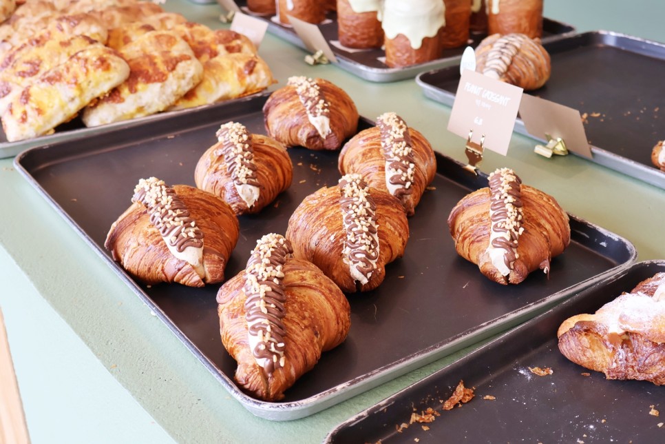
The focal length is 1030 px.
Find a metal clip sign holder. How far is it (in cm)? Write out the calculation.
Position in the image: (473, 153)
Endpoints: (472, 172), (473, 130)
Apparent size = sqrt((473 - 472)**2 + (172 - 130)**2) = 42 px
True size ~ 4.4 cm
Depth = focal length * true size / apparent size = 1030 * 4.4 / 42 = 107.9 cm
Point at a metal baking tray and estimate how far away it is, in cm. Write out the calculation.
Position in the image: (381, 315)
Endpoints: (19, 170), (626, 267)
Apparent size = sqrt((626 - 19)**2 + (267 - 170)**2) = 615 px
True size ~ 55.0 cm
Depth = focal length * true size / apparent size = 1030 * 55.0 / 615 = 92.1 cm
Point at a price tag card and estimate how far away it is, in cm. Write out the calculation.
Position in the image: (485, 110)
Endpoints: (467, 69), (504, 155)
Apparent size = sqrt((504 - 467)**2 + (155 - 69)**2) = 94 px
True size ~ 9.5 cm
Depth = focal length * true size / apparent size = 1030 * 9.5 / 94 = 104.1 cm
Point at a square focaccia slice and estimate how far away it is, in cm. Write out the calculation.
Position in the image: (148, 79)
Endpoints: (89, 126), (188, 46)
Apparent size = sqrt((188 - 89)**2 + (126 - 46)**2) = 127 px
True size ~ 15.0 cm
Depth = focal length * true size / apparent size = 1030 * 15.0 / 127 = 121.7 cm
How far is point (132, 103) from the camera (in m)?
1.201
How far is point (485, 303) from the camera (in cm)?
88.4
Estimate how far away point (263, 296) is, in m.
0.793
